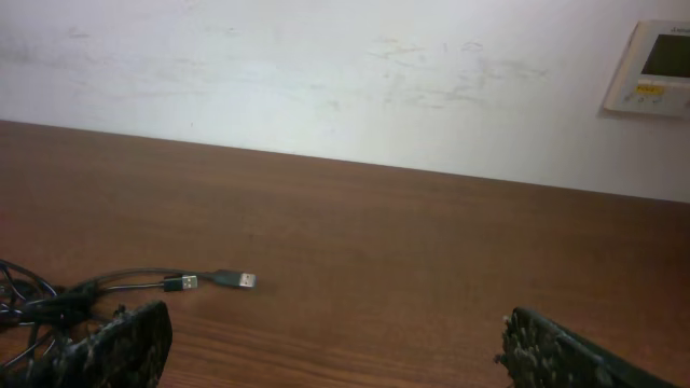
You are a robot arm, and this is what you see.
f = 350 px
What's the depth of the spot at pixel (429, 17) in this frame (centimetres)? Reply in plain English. The distance from the camera to the spot at pixel (429, 17) is 51.3 cm.
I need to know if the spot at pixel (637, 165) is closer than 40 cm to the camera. no
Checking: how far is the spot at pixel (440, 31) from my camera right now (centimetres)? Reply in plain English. Along the camera's viewing axis, the spot at pixel (440, 31) is 52.1 cm out.
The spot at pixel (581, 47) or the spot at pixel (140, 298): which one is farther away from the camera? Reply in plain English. Between the spot at pixel (581, 47) and the spot at pixel (140, 298), the object deeper in the scene is the spot at pixel (581, 47).
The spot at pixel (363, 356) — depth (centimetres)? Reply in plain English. The camera is separated from the spot at pixel (363, 356) by 28.4 cm.
